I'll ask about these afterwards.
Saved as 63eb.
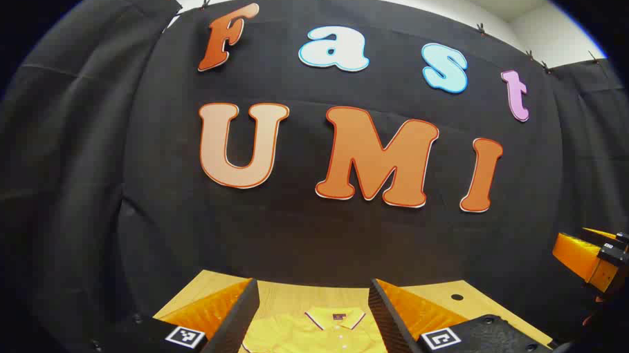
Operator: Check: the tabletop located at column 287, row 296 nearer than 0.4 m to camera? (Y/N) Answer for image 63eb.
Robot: N.
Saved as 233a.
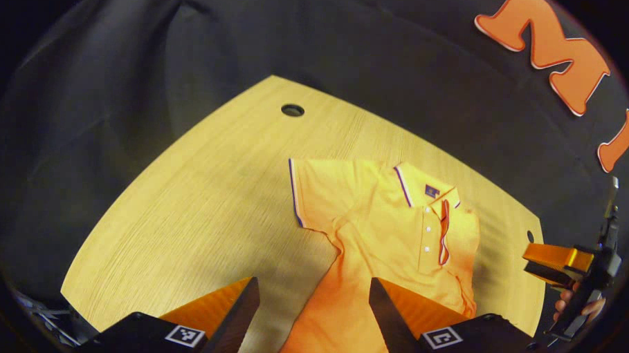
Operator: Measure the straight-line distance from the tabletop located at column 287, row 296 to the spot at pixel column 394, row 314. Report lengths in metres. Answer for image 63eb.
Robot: About 0.690 m.
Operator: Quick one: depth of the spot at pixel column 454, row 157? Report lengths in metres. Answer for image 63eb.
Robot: About 0.669 m.
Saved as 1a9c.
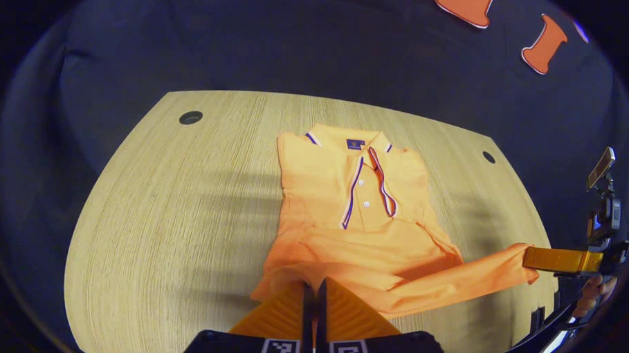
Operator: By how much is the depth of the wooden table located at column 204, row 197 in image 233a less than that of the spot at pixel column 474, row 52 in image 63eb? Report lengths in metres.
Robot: 0.280 m.
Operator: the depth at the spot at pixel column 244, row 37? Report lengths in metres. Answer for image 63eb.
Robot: About 0.666 m.
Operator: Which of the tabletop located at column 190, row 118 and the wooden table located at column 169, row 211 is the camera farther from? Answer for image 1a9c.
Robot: The tabletop.
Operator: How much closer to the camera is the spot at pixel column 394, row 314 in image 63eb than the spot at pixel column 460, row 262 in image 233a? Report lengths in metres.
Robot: 0.242 m.
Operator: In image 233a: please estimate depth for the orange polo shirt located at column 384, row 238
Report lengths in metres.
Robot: About 0.337 m.
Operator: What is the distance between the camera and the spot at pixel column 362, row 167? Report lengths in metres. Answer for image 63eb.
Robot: About 0.677 m.
